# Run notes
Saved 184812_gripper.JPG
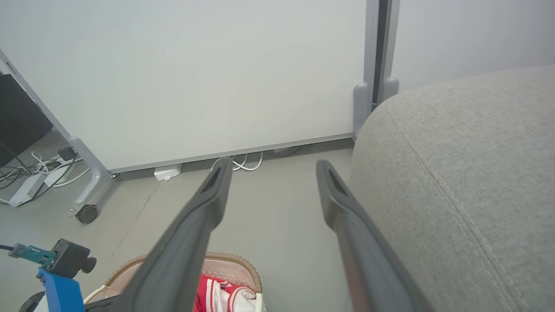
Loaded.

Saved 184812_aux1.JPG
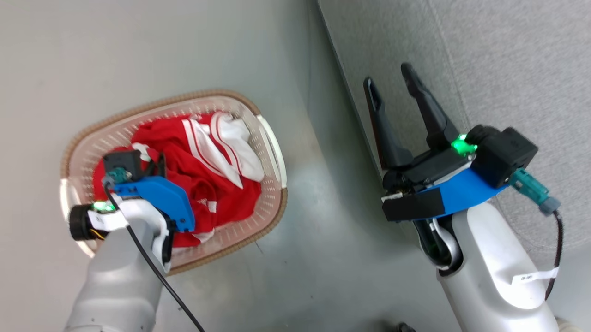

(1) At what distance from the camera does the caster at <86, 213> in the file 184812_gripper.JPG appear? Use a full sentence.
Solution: Seen from the camera, the caster at <86, 213> in the file 184812_gripper.JPG lies at a depth of 0.696 m.
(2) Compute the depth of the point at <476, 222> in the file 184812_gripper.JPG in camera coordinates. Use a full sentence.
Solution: As far as I can tell, the point at <476, 222> in the file 184812_gripper.JPG is 0.144 m from the camera.
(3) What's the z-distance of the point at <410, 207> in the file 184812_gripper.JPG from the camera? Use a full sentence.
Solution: The depth of the point at <410, 207> in the file 184812_gripper.JPG is 0.197 m.
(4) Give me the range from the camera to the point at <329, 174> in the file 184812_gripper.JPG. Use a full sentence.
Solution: Seen from the camera, the point at <329, 174> in the file 184812_gripper.JPG lies at a depth of 0.095 m.
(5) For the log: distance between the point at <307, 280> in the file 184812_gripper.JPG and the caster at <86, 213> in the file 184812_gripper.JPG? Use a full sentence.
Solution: The Euclidean distance from the point at <307, 280> in the file 184812_gripper.JPG to the caster at <86, 213> in the file 184812_gripper.JPG measures 0.754 m.
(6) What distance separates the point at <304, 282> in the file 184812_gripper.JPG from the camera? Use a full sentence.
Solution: Seen from the camera, the point at <304, 282> in the file 184812_gripper.JPG lies at a depth of 0.448 m.
